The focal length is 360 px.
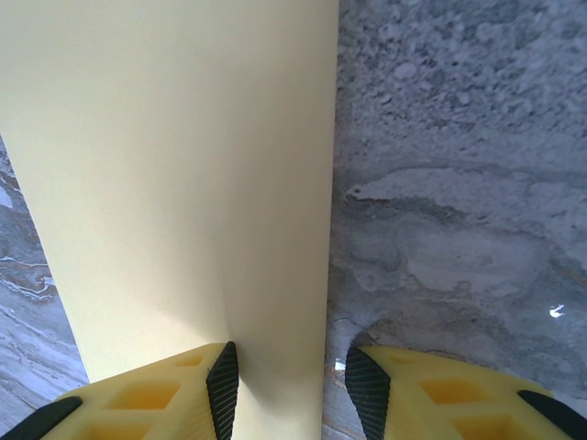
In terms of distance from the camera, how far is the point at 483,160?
62 mm

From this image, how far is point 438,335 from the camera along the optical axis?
80 millimetres

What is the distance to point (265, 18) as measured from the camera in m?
0.061

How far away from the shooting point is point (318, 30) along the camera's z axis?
0.198ft

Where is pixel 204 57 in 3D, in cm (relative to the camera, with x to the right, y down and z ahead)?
(-1.7, -3.1, 6.7)

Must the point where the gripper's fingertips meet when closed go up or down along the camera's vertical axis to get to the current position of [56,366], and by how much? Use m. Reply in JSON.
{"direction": "down", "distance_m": 0.021}

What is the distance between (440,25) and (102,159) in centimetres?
7.6

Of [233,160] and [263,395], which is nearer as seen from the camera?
[233,160]

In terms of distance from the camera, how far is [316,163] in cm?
7.0

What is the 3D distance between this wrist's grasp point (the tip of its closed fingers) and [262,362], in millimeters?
12

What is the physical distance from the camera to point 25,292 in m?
0.121

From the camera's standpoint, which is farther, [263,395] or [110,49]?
[263,395]

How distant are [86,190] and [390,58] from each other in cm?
7.8

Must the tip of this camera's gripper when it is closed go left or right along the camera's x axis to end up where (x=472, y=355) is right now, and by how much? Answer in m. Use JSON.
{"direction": "right", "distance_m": 0.039}

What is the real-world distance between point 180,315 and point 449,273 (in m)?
0.072

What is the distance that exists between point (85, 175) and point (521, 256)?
0.099 m

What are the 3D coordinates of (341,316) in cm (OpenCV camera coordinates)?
(1.1, 2.3, 8.5)

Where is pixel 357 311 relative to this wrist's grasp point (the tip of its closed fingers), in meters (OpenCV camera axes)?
(0.014, -0.014, -0.010)

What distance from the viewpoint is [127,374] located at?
72 mm

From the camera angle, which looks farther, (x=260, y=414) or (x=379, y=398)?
(x=260, y=414)

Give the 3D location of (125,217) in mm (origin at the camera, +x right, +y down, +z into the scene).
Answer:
(-43, -1, 91)

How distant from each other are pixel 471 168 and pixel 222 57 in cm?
5.0

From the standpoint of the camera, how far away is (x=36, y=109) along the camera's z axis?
85mm

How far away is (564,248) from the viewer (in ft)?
0.210
